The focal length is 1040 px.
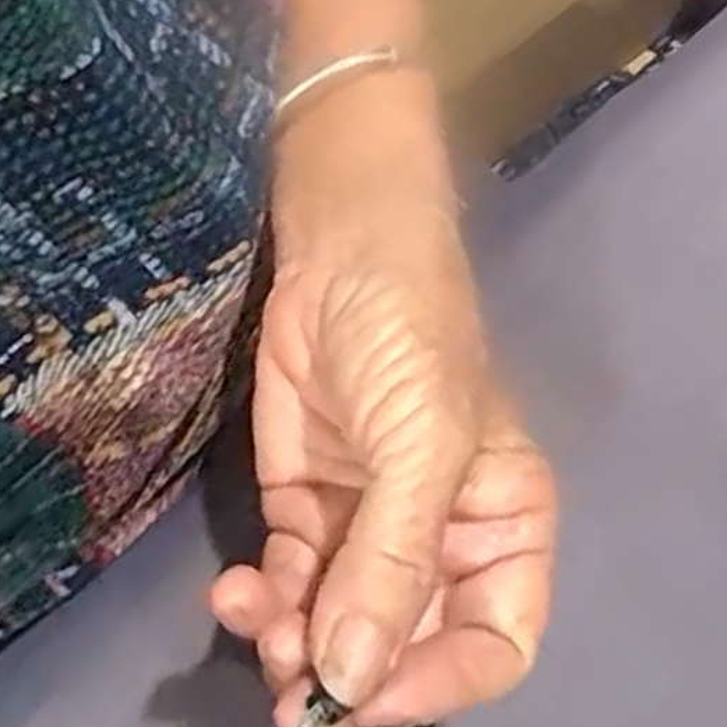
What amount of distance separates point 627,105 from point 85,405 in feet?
0.67

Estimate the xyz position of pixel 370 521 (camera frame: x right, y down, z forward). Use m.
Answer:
(0.002, 0.032, 0.220)

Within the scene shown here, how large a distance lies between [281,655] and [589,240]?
0.598ft

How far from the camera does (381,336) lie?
0.774ft

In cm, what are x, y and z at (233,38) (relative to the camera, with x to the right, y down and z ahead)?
(-3.3, -8.2, 26.1)

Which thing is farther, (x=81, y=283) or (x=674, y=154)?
(x=674, y=154)

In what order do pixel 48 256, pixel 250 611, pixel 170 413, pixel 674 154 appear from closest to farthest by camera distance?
pixel 250 611, pixel 48 256, pixel 170 413, pixel 674 154

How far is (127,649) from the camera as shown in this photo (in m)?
0.32

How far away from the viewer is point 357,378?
23.5 cm

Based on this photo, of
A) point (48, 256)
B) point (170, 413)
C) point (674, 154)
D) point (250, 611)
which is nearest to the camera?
point (250, 611)

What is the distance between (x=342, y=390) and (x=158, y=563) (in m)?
0.12

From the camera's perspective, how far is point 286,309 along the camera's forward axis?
265 mm

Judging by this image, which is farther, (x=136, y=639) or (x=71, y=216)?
(x=136, y=639)

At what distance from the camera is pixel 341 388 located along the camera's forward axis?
0.780ft

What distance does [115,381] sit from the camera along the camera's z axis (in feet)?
0.99

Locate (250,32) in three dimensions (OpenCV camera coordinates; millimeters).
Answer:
(-29, -85, 265)

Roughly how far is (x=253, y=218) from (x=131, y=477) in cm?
9.6

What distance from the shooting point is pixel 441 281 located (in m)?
0.25

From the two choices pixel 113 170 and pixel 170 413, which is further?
pixel 170 413

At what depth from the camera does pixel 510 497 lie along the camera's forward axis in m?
0.25

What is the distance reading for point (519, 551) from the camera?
0.25 m

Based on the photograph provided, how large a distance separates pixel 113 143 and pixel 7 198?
0.03m
